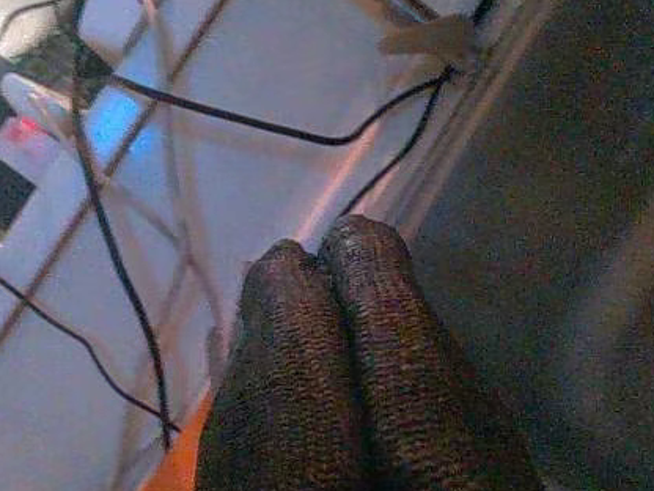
How far is point (551, 134) from me, looking through this camera, in m? Answer in a sentence. -> In camera coordinates, point (551, 134) has a depth of 0.474 meters.
How far does the camera sit from point (220, 471), in m? Answer in a sentence. -> The camera depth at point (220, 471) is 0.061 meters.
What's the z-distance of point (478, 172) from the camera, in m? Answer in a sentence. -> In camera coordinates, point (478, 172) has a depth of 0.465 meters.
What is the distance between the camera and point (653, 181), in m? Answer in a sentence. -> The distance between the lens and point (653, 181) is 0.485 meters.
Find the depth of point (451, 260). In m, please. Answer in a sentence. -> In camera coordinates, point (451, 260) has a depth of 0.454 meters.
distance from point (82, 490) to point (478, 172), in m? Answer in a sentence. -> The real-world distance between point (82, 490) and point (478, 172) is approximately 0.395 meters.
